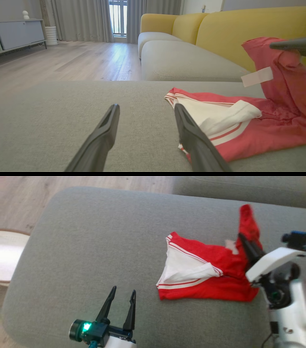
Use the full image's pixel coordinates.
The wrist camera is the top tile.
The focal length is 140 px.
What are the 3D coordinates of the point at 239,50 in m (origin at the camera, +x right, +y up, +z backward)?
(0.557, 0.225, -0.931)

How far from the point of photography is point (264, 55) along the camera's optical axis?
0.278 m

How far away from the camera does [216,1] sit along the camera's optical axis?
6.102 feet

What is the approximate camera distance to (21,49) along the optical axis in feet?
7.464

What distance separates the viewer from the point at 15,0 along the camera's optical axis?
2.127m

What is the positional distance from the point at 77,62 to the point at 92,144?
6.770 feet

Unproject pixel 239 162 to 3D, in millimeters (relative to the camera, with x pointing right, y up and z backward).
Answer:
(124, -111, -194)

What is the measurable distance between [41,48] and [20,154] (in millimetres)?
3098

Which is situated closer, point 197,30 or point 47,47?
point 197,30

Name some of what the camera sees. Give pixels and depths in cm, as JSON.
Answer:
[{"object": "low sideboard", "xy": [0, 37], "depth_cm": 153.8}]

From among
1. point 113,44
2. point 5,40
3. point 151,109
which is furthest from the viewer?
point 113,44

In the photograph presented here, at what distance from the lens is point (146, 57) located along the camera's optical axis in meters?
1.027

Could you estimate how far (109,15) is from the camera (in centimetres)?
338.0

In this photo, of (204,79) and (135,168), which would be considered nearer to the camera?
(135,168)

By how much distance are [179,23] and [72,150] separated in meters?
2.414

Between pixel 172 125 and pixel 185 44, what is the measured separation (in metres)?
1.235

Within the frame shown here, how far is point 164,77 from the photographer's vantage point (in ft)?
2.114

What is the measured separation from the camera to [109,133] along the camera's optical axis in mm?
76
